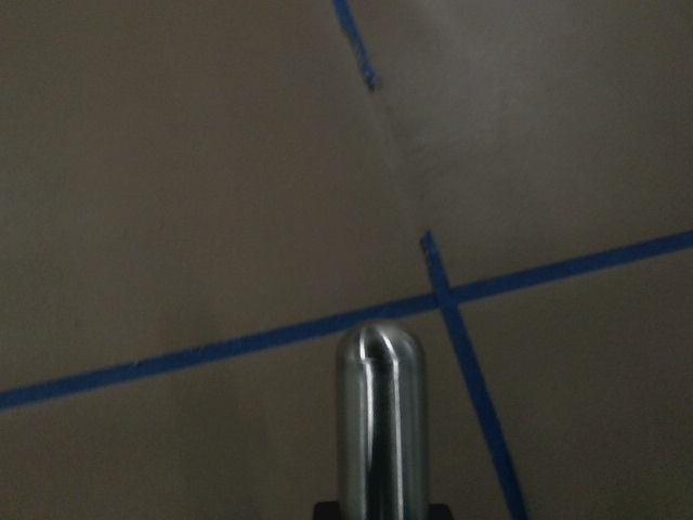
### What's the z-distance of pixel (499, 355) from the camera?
roughly 25.2 centimetres

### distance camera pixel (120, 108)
roughly 29.1 centimetres

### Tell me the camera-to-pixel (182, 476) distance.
roughly 24.3 centimetres

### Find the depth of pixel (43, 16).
roughly 30.9 centimetres

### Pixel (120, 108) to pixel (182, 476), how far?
roughly 20.5 centimetres

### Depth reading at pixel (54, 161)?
roughly 28.4 centimetres

